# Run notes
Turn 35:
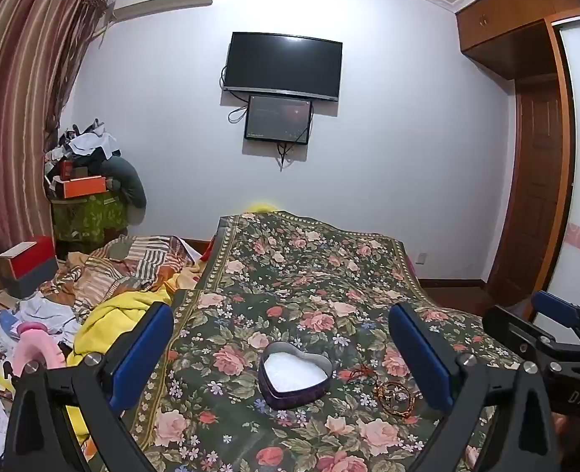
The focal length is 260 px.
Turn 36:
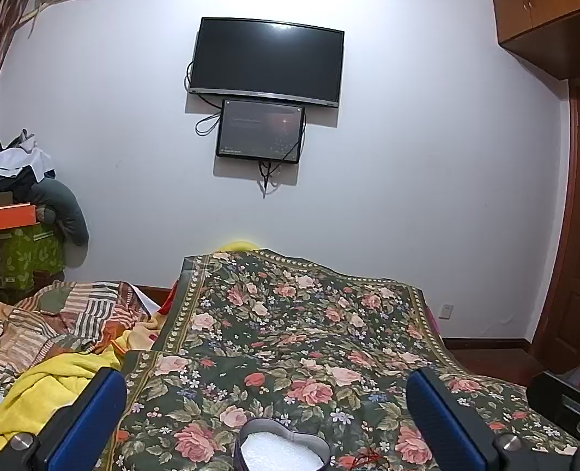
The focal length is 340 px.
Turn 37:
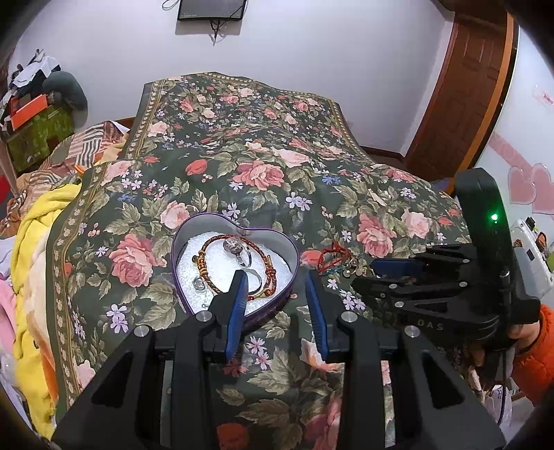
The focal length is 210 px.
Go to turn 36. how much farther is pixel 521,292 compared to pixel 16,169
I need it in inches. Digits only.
30
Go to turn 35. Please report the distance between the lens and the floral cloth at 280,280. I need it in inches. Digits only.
29
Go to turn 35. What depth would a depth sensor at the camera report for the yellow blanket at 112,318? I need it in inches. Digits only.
16
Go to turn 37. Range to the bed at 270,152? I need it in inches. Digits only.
12
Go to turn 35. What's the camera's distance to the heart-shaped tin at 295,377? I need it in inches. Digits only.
12
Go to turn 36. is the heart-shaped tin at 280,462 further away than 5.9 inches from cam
yes
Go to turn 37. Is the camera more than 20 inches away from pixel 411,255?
no
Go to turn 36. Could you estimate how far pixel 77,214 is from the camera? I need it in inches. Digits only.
59
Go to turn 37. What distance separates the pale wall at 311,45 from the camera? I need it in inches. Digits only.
43
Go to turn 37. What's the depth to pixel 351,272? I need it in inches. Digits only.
8
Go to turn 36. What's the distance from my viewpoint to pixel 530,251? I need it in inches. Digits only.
74
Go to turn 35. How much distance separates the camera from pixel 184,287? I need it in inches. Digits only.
25
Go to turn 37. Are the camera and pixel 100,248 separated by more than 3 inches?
yes
